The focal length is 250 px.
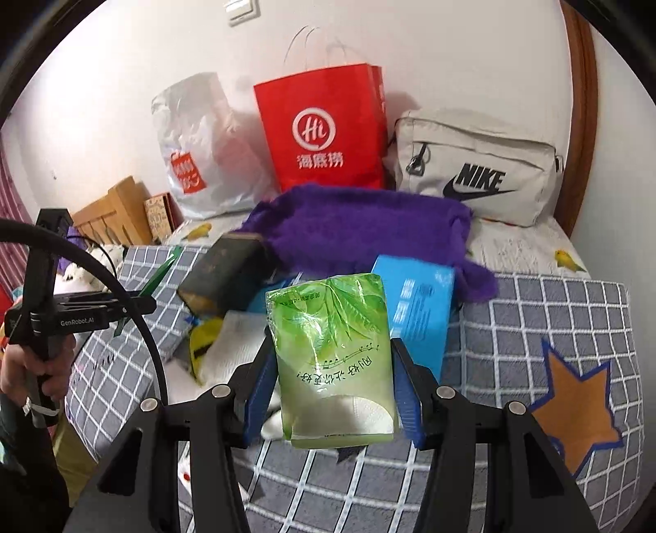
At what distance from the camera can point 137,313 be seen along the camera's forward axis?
189 millimetres

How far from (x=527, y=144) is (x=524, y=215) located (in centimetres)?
14.1

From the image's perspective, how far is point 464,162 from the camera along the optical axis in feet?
1.184

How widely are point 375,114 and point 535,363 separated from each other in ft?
1.464

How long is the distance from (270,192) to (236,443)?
1.827 feet

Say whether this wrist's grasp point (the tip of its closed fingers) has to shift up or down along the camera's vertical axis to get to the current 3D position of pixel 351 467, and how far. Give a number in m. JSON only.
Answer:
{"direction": "down", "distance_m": 0.123}

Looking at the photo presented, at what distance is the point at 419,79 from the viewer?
1.298ft

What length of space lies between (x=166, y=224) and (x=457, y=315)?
0.984 meters

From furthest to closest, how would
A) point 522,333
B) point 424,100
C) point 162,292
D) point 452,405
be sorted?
point 424,100 → point 162,292 → point 522,333 → point 452,405

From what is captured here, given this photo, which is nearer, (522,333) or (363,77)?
(522,333)

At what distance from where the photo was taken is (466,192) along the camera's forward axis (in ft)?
1.253

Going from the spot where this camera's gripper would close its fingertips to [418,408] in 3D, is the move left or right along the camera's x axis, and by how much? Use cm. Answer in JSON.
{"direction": "right", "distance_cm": 2.6}

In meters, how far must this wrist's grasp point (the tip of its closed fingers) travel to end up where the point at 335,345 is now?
0.032

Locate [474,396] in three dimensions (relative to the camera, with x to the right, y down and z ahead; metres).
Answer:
(0.135, 0.111, 0.194)

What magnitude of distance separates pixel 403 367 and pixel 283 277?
0.282m

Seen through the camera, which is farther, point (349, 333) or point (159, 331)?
point (159, 331)

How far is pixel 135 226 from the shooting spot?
77.5 centimetres

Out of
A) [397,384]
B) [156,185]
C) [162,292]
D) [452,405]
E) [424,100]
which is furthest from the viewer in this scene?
[156,185]

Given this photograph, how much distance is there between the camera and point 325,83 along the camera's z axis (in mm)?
341

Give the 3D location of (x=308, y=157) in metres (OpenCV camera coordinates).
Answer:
(-0.048, -0.241, 0.457)

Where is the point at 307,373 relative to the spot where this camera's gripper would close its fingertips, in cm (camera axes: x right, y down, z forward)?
(-1.2, 0.2, -3.3)

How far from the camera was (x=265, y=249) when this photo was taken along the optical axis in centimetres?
34.1

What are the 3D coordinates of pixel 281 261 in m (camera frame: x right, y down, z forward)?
(-0.073, -0.025, 0.355)

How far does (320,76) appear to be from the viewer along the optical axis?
33.4 cm

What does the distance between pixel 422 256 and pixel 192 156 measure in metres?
0.466

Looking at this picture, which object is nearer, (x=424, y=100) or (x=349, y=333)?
(x=349, y=333)

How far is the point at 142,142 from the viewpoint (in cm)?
63.1
